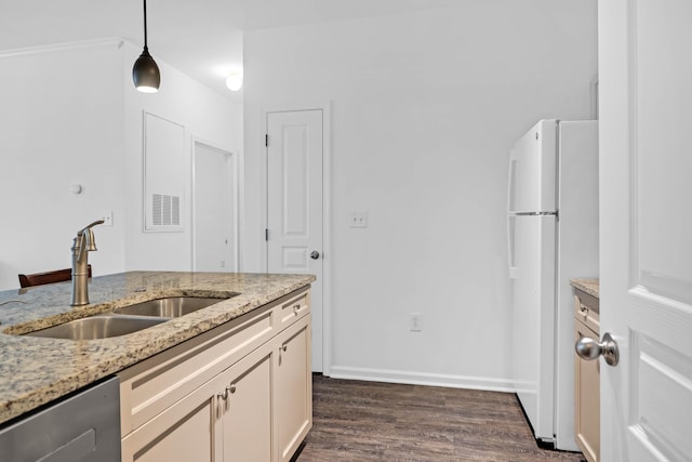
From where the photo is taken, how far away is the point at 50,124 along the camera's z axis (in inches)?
156

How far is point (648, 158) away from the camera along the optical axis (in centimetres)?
76

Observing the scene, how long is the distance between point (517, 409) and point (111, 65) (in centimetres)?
414

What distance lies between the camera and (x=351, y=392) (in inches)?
119

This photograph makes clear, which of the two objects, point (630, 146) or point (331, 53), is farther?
point (331, 53)

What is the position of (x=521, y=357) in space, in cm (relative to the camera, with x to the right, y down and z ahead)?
(108, 78, 270)

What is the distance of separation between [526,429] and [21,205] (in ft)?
14.7

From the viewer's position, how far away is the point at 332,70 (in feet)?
11.0

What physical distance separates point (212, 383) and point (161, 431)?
0.83ft

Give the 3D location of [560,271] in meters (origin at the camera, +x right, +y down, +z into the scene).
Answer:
(1.09, 0.20, 2.24)

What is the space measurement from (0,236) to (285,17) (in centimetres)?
328

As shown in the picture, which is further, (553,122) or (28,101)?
(28,101)

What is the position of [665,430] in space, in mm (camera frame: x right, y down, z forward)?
(510, 318, 703)

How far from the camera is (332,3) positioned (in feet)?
10.2

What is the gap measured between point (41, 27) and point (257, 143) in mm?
2027

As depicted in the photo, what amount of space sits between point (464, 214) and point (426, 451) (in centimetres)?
159

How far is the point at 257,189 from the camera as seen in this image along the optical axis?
349 centimetres

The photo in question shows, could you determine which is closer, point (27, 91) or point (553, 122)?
point (553, 122)

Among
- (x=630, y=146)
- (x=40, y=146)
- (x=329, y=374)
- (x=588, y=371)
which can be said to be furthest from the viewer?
(x=40, y=146)

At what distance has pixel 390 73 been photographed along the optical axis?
3.26 metres

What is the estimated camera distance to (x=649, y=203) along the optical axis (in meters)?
0.75

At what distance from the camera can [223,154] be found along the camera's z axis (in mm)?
5504

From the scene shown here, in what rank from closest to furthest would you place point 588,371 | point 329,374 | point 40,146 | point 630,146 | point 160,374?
point 630,146, point 160,374, point 588,371, point 329,374, point 40,146
